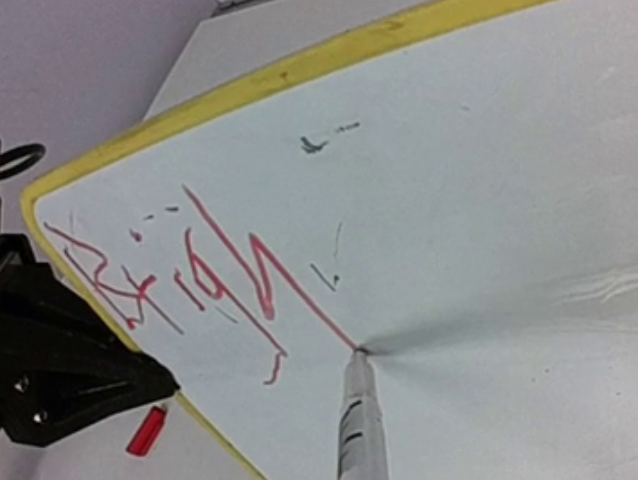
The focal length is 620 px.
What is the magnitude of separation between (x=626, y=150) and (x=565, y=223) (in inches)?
0.84

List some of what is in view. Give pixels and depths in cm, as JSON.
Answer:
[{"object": "white marker", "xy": [362, 459], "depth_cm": 11.6}]

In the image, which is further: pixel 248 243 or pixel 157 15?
pixel 157 15

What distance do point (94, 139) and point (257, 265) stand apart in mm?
596

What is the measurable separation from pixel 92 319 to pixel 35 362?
0.098ft

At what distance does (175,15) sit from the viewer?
742mm

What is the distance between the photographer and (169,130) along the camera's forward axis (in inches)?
5.71

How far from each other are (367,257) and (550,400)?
0.063 meters

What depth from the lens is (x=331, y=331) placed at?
17.1cm

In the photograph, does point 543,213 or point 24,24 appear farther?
point 24,24

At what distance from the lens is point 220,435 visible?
25.9 cm

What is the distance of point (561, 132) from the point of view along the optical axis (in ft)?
0.334

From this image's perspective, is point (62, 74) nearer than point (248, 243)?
No

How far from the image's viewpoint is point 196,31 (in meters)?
0.739

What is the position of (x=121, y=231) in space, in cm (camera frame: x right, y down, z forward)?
(-6.0, -0.3, 18.3)

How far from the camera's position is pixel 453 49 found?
0.332 feet

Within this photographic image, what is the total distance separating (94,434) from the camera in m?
0.486

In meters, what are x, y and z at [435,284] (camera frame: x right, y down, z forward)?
(0.027, 0.010, 0.142)
